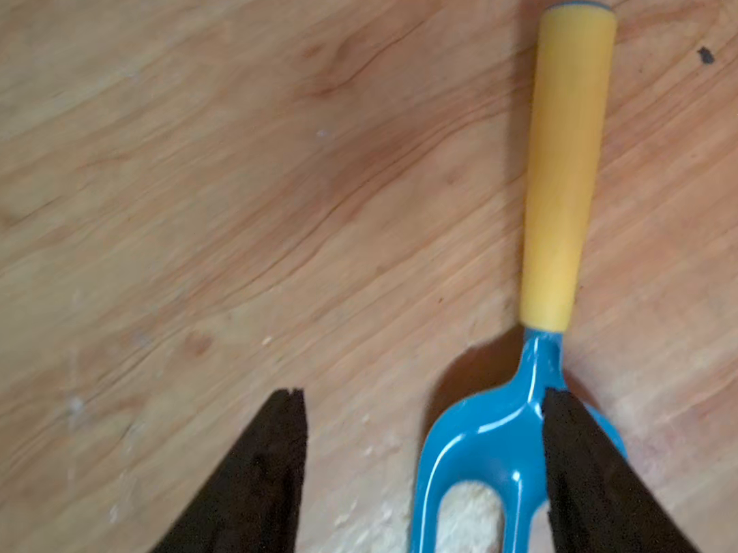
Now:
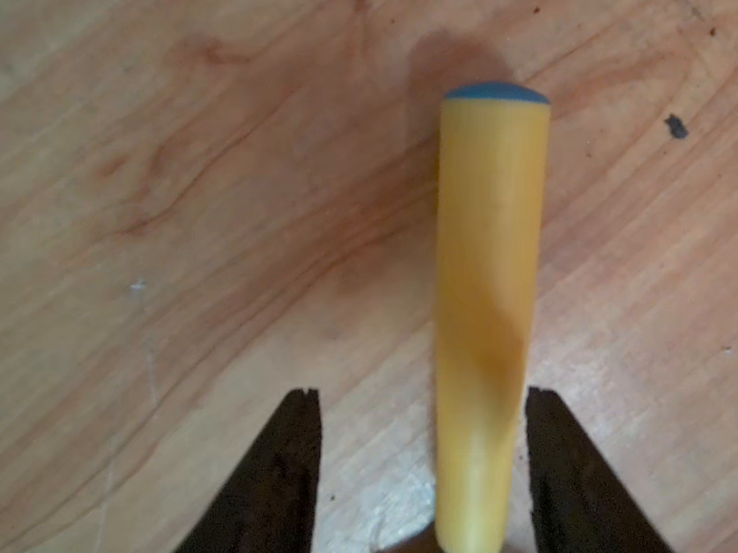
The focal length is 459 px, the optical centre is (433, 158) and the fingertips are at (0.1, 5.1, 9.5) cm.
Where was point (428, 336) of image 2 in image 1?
[517, 189]
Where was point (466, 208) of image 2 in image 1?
[557, 79]
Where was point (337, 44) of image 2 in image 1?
out of view
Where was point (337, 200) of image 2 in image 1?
[460, 86]
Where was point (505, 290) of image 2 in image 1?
[581, 137]
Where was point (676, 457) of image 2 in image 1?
[701, 304]
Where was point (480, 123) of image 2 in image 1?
[570, 20]
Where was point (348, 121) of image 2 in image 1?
[472, 33]
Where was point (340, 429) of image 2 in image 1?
[450, 249]
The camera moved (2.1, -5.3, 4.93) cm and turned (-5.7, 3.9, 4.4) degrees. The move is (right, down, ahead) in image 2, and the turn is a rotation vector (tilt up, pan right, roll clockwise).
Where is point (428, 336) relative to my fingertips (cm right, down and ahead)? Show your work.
Match in image 1: (517, 189)
Lens distortion: small
With the camera's turn undone = (517, 189) rotated by (5.7, -3.9, -4.4) degrees = (485, 138)
Shift in y = 138 - 336 = -198 px
Pixels from centre = 138 - 158 = -20 px
Depth = (focal length · move down - pixels from centre · move ahead) / shift = (459 · (-5.3) - (-20) · 4.93) / (-198) = (-2432.7 - (-98.6)) / (-198) = -2334.1 / (-198) = 11.8 cm
Right of the camera ≈ -0.1 cm
Down from the camera ≈ 4.3 cm
From the fingertips = (right, down, depth) - fingertips = (-0.1, 4.3, 11.8) - (0.1, 5.1, 9.5) = (-0.2, -0.8, 2.3) cm
Between the fingers? no
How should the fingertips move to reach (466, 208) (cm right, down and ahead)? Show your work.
Match in image 1: (557, 79)
Lens distortion: small
With the camera's turn undone = (557, 79) rotated by (5.7, -3.9, -4.4) degrees = (518, 24)
Shift in y = 24 - 208 = -184 px
Pixels from centre = 24 - 158 = -134 px
Depth = (focal length · move down - pixels from centre · move ahead) / shift = (459 · (-5.3) - (-134) · 4.93) / (-184) = (-2432.7 - (-660.62)) / (-184) = -1772.08 / (-184) = 9.6 cm
Right of the camera = (x - centre x) · depth / focal length = (466 - 433) · 9.6 / 459 = 0.7 cm
Down from the camera = (y - centre y) · depth / focal length = (208 - 158) · 9.6 / 459 = 1.0 cm
From the fingertips = (right, down, depth) - fingertips = (0.7, 1.0, 9.6) - (0.1, 5.1, 9.5) = (0.6, -4.1, 0.1) cm
Between the fingers? no
